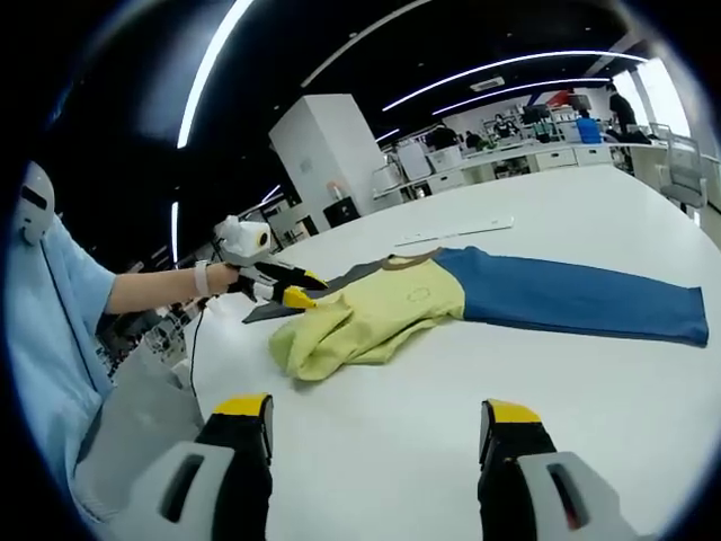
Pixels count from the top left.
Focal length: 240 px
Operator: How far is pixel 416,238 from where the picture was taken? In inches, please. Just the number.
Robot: 22.9
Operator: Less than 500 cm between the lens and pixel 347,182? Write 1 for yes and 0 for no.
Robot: 1
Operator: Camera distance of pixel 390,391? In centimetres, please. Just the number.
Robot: 21.1
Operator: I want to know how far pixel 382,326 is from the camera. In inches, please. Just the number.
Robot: 10.9
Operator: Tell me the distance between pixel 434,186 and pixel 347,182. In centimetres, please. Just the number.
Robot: 110.9
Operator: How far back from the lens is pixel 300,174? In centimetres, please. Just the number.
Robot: 304.9
